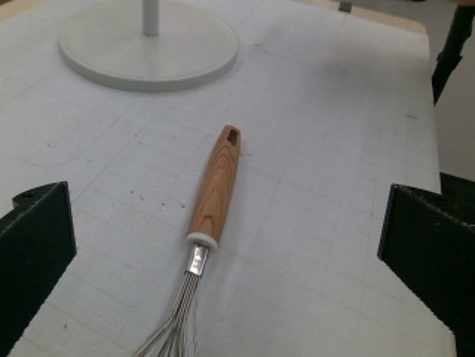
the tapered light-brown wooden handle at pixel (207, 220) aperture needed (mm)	22
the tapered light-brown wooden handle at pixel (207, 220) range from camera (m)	0.200
